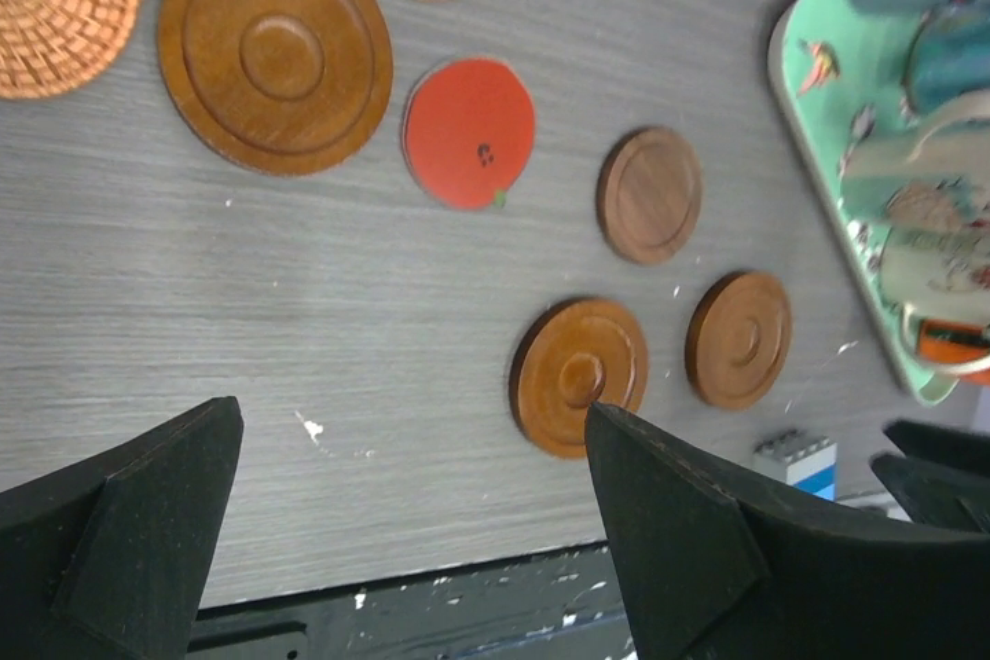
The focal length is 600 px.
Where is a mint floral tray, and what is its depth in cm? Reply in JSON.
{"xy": [840, 48], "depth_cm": 45.2}
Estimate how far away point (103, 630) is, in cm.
8.4
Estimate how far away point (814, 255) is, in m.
0.49
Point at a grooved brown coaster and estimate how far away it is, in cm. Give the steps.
Location: (651, 175)
Edges: (649, 128), (649, 264)
Size in pixels = 264 - 128 = 136 px
Real size: about 8.9 cm
Depth = focal length * real size / size in pixels = 600 * 8.9 / 136 = 39.3 cm
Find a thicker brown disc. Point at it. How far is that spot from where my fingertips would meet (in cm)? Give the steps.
Where the fingertips would meet: pixel (409, 404), depth: about 14.9 cm
Thicker brown disc: pixel (744, 323), depth: about 45.8 cm
Forward = object depth - fingertip depth = 45.8 - 14.9 = 30.9 cm
Right of the fingertips: about 25.4 cm
Down from the fingertips: about -2.4 cm
Straight-line distance = sqrt(forward^2 + right^2 + down^2) = sqrt(30.9^2 + 25.4^2 + (-2.4)^2) = 40.1 cm
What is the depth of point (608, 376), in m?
0.40
